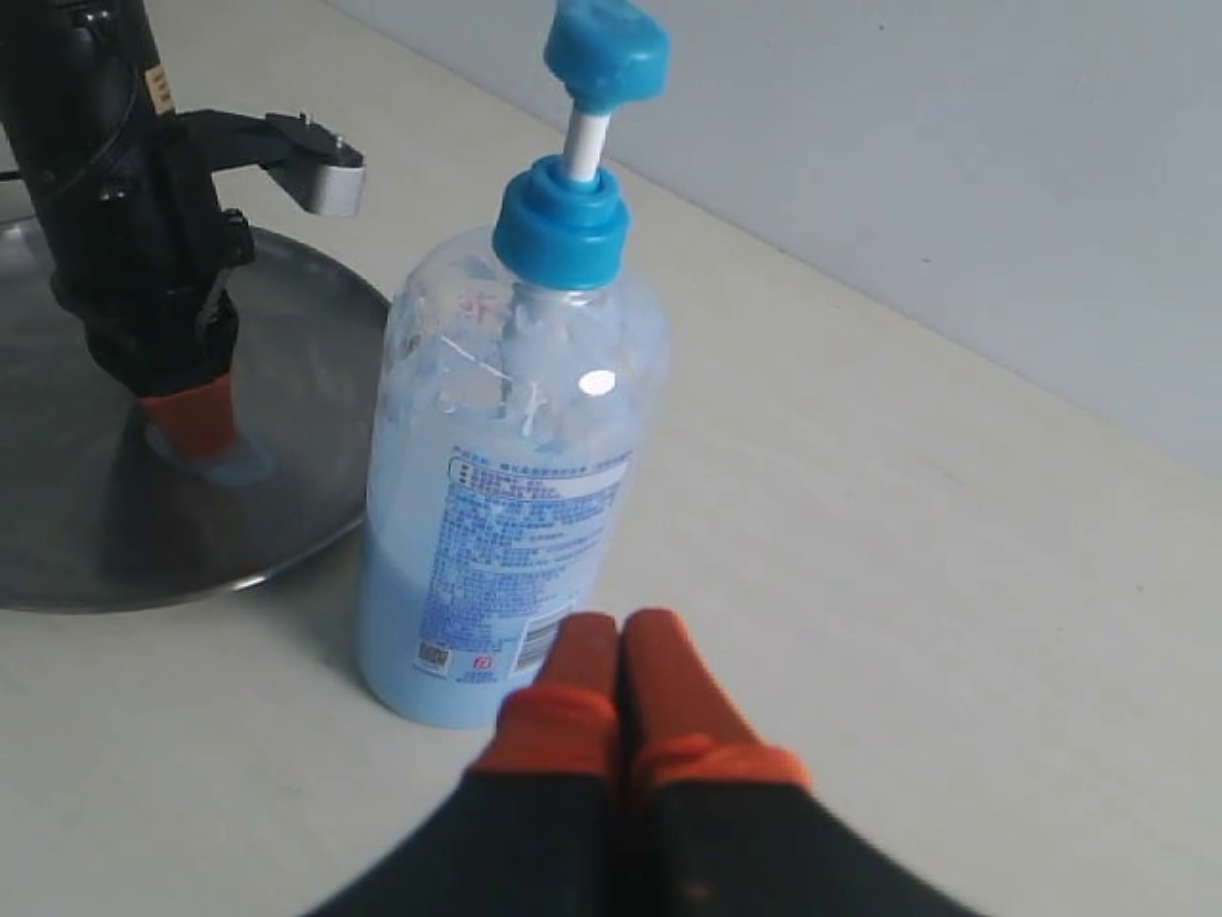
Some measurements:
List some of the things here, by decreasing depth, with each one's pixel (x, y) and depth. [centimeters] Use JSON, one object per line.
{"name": "dark gray plate", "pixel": [92, 518], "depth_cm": 39.2}
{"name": "blue pump bottle", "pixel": [524, 371], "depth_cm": 25.2}

